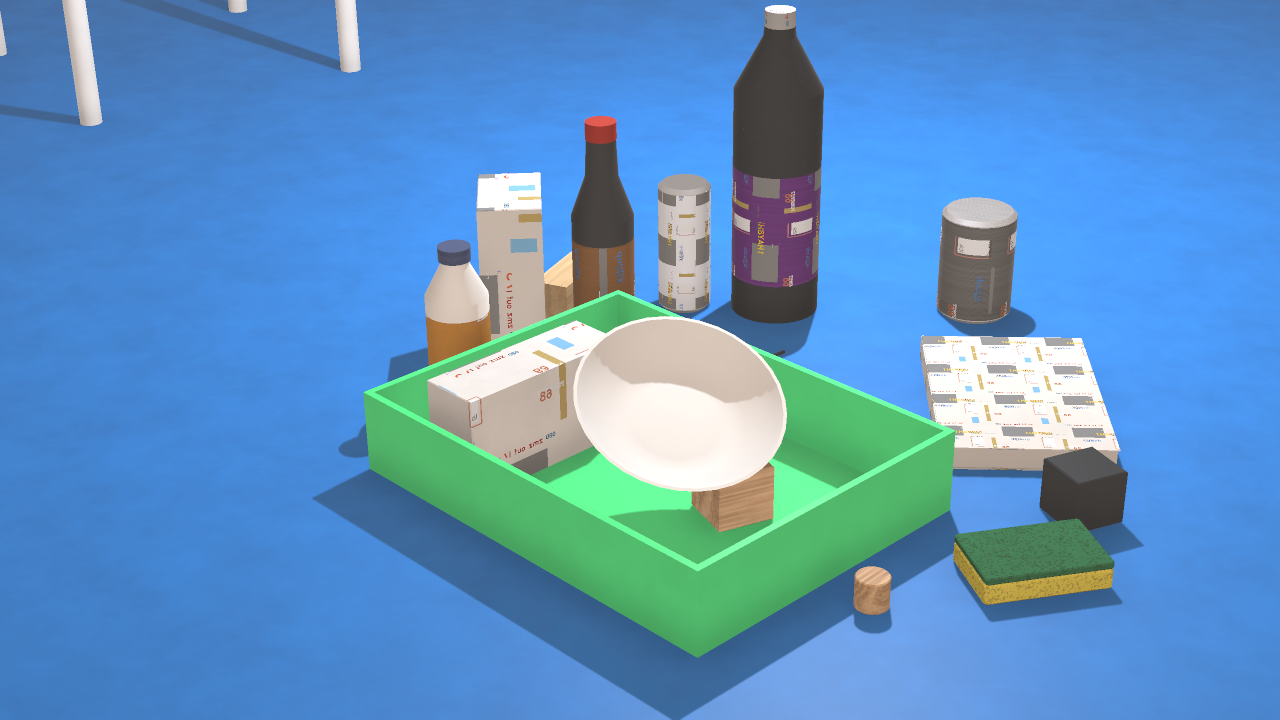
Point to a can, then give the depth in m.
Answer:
(976, 260), 1.876 m

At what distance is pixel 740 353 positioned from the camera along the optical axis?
159.6 cm

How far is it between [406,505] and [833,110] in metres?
1.108

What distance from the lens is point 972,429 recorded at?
166.6cm

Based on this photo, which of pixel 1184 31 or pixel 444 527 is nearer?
pixel 444 527

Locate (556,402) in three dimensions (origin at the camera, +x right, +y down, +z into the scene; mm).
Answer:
(-72, 36, 1633)

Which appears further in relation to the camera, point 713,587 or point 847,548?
point 847,548

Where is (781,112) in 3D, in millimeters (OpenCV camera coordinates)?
(135, -236, 1818)

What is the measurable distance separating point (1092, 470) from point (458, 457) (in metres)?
0.515

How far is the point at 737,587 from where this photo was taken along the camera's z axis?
4.614ft

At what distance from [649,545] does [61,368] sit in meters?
0.732

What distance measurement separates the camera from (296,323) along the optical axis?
6.330 feet

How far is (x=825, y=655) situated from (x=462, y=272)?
51.4 centimetres

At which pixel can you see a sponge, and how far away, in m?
(1033, 561), 1.466 m

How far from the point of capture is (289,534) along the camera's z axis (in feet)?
5.122

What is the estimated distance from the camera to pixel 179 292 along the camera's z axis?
2002mm

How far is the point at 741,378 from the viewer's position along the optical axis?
1593 mm

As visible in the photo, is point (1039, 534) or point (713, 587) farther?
point (1039, 534)

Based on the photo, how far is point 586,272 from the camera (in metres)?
1.816
